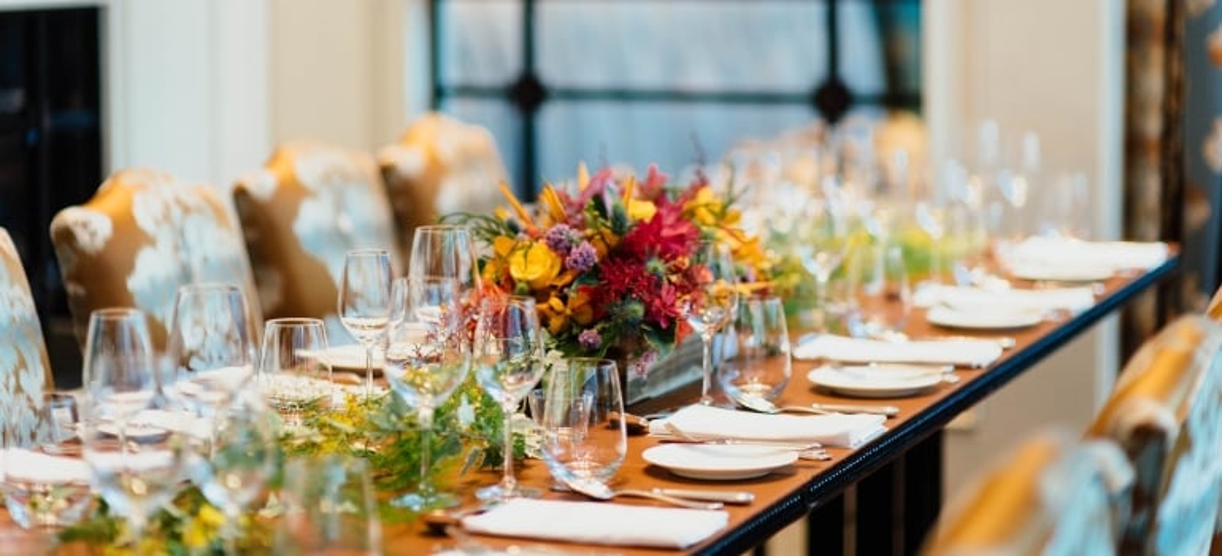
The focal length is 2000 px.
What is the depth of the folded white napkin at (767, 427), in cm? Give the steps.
Edge pixels: (654, 421), (882, 433)
Actual size across the view ≈ 28.6 cm
Size in the image = √((882 - 654)² + (433 - 421)²) = 228 px
Depth = focal length × actual size / size in the image = 2000 × 28.6 / 228 = 250.9 cm
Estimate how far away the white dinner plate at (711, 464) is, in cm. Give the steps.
Edge pixels: (641, 458), (796, 462)
Actual size across the view ≈ 17.6 cm
Size in the image = √((796 - 641)² + (462 - 458)²) = 155 px
Depth = focal length × actual size / size in the image = 2000 × 17.6 / 155 = 227.1 cm
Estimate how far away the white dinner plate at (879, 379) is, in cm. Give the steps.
Edge pixels: (806, 377), (951, 377)
Actual size across the view ≈ 20.9 cm
Size in the image = 951 - 806 = 145 px
Depth = focal length × actual size / size in the image = 2000 × 20.9 / 145 = 288.3 cm
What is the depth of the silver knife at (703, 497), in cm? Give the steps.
Edge pixels: (651, 491), (754, 495)
Actual size across the view ≈ 11.0 cm
Size in the image = √((754 - 651)² + (495 - 491)²) = 103 px
Depth = focal length × actual size / size in the image = 2000 × 11.0 / 103 = 213.6 cm
